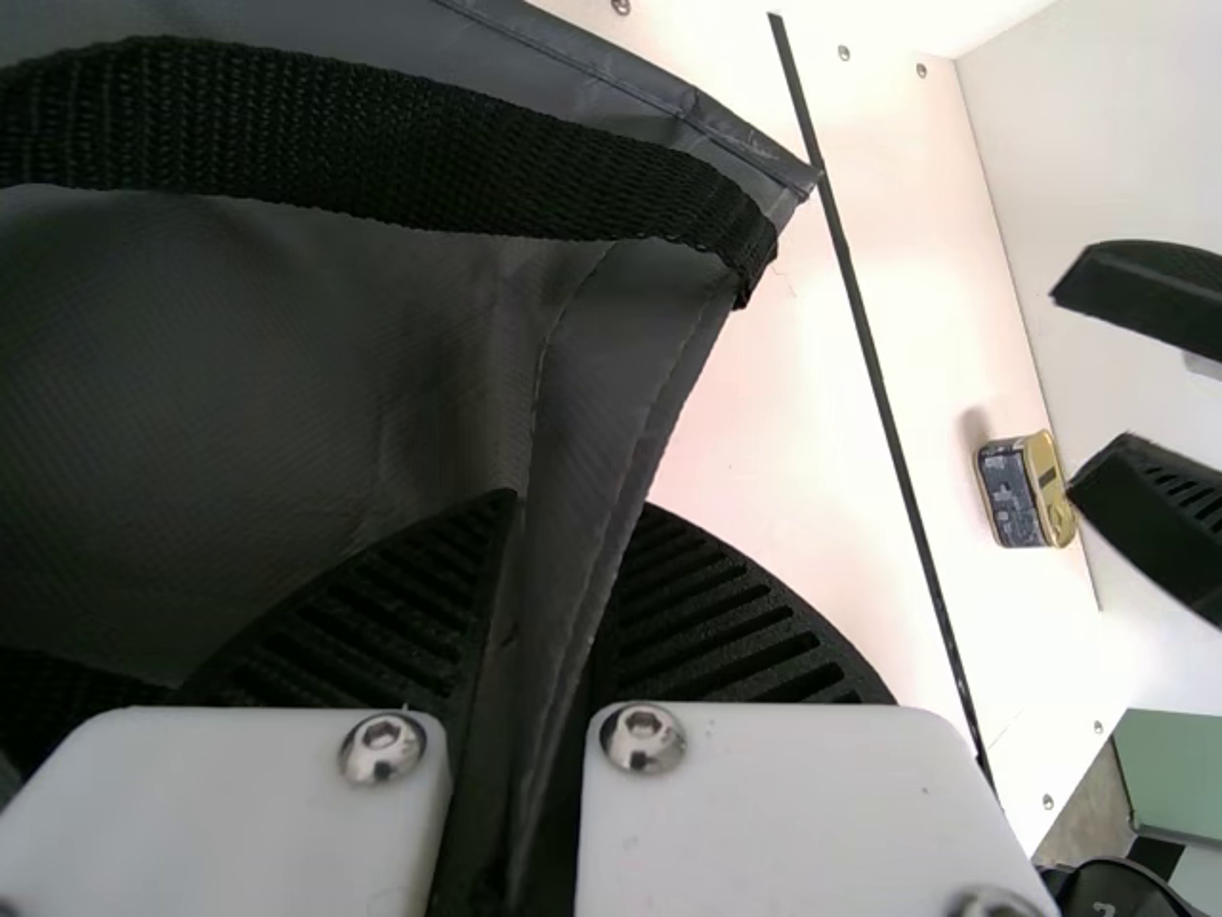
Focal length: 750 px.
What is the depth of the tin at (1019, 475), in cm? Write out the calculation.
Actual span ≈ 9.6 cm
Endpoints: (1007, 437), (1042, 547)
Apparent span = √((1042 - 1007)² + (547 - 437)²) = 115 px
Depth = focal length × actual span / apparent span = 750 × 9.6 / 115 = 62.6 cm
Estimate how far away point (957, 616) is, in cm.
58.6
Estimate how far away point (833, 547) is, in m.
0.500
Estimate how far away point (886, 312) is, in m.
0.586
